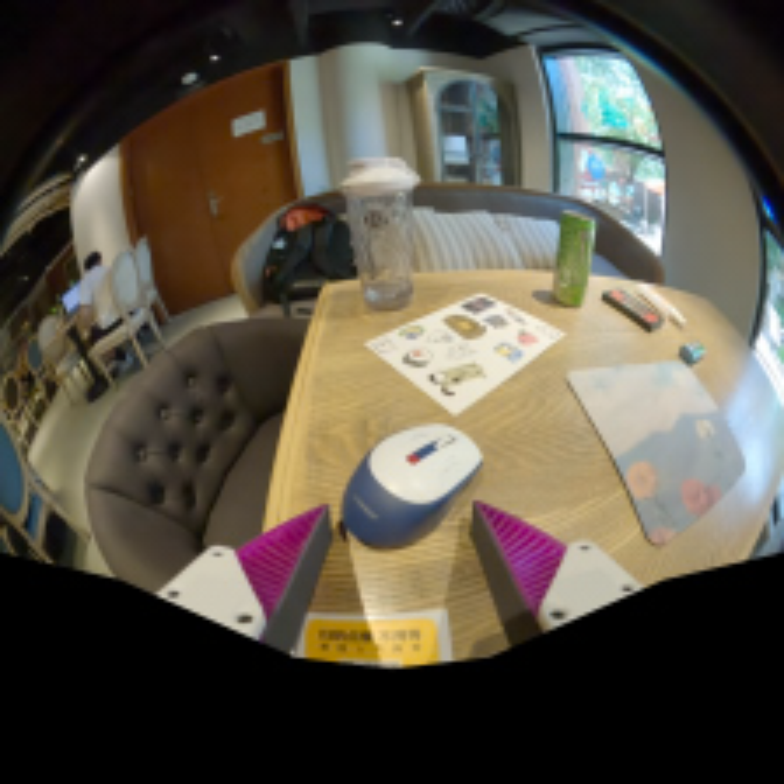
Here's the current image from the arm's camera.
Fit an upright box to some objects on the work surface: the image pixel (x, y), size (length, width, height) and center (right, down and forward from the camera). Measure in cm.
1. blue and white mouse: [404, 484], [10.3, 6.1, 3.6], [1.4, 6.5, 20.5] cm

